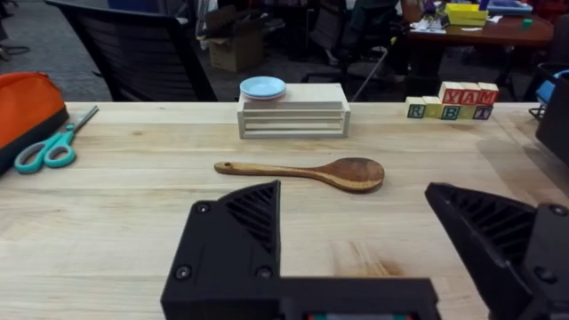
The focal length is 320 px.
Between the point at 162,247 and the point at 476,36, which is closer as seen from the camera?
the point at 162,247

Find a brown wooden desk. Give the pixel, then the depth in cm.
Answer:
(484, 33), 146.7 cm

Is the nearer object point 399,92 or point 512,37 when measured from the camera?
point 512,37

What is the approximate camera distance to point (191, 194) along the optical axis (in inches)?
17.16

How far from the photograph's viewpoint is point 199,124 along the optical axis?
59.1cm

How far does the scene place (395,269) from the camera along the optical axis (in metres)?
0.340

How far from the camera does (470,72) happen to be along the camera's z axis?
3.002m

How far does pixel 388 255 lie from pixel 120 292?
0.279 m

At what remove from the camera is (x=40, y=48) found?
3.581 metres

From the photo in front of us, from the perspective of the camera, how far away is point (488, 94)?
573 millimetres

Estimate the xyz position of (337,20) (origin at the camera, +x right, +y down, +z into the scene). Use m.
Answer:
(0.369, -0.952, 2.151)

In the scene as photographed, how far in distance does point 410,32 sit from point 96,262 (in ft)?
5.066

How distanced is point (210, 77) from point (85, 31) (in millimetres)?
2076

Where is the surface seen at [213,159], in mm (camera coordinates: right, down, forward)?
(-105, -6, 501)

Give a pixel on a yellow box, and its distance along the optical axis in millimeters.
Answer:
(467,13), 1501 millimeters

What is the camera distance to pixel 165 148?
0.526m

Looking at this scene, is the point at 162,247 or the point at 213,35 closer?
the point at 162,247

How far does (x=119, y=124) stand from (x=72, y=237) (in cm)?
27.2

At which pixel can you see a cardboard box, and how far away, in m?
[236, 44], 2.951 m

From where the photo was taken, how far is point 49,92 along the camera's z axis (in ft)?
1.870
